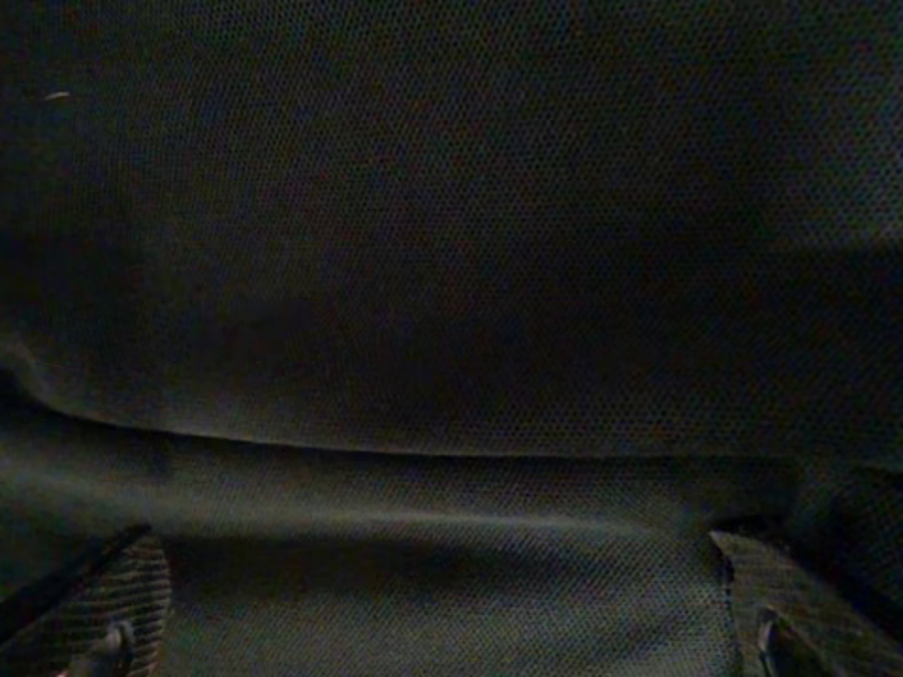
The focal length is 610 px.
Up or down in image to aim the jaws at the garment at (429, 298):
Up.
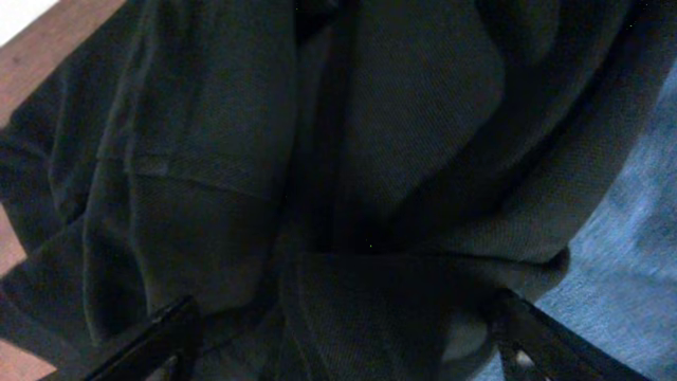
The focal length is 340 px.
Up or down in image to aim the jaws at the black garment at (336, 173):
Up.
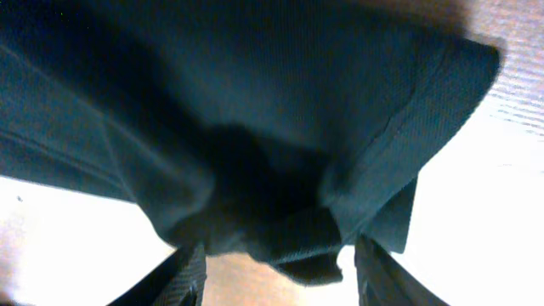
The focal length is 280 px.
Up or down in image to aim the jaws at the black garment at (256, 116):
Up.
